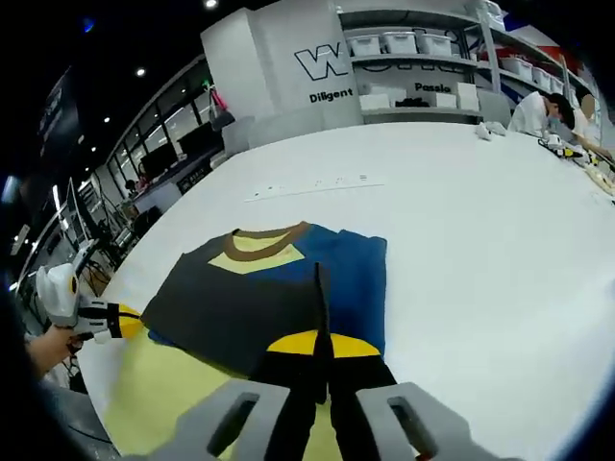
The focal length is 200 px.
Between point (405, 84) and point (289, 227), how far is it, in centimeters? 247.7 centimeters
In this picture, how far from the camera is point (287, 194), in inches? 15.4 inches
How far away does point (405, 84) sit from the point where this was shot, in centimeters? 166.1 centimeters
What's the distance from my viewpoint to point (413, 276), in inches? 7.2 inches
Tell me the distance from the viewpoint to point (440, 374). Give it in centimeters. 10.7 centimeters
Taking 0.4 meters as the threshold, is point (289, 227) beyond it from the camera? No
